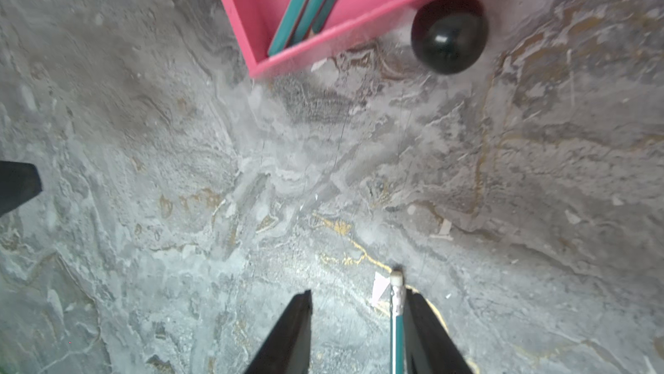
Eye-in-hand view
Q: In the wrist camera's image, what's the vertical gap between the round black knob and the gripper's pointing direction?
A. down 7.9 centimeters
B. up 7.9 centimeters
A: B. up 7.9 centimeters
Q: Is the round black knob sitting left or right of the fingertips?
A. right
B. left
A: A. right
Q: How deep is the round black knob relative to the fingertips, in the gripper's pointing direction?
A. 5.4 centimeters
B. 10.0 centimeters
A: A. 5.4 centimeters
